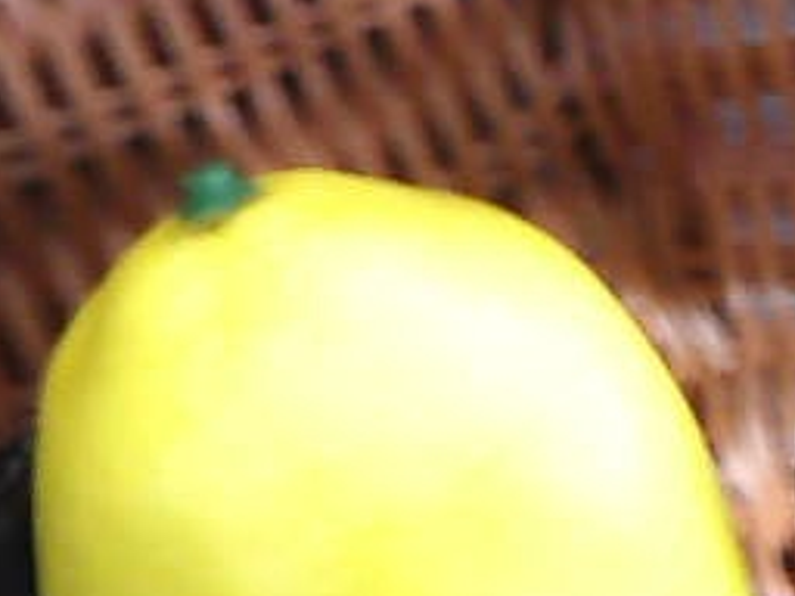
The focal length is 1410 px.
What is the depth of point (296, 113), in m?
0.145
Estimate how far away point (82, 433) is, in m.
0.103
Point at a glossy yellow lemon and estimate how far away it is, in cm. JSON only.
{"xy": [392, 575], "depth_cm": 9.9}
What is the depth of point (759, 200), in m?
0.147
